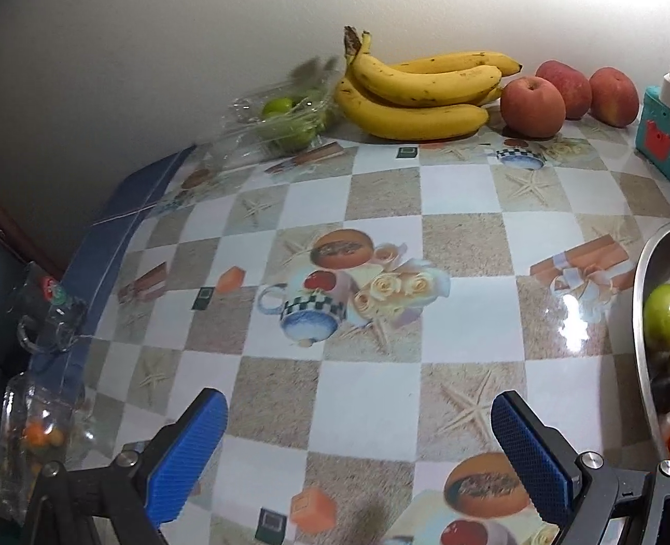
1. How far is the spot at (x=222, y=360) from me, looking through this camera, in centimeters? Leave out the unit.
23.4
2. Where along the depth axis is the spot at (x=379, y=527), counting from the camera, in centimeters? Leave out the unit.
13.5
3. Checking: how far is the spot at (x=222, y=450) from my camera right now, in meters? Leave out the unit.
0.190
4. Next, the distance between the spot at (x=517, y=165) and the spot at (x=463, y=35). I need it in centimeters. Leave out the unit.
22.1
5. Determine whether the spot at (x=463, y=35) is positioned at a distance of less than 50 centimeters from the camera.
yes
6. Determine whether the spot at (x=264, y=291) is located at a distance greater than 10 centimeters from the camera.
yes
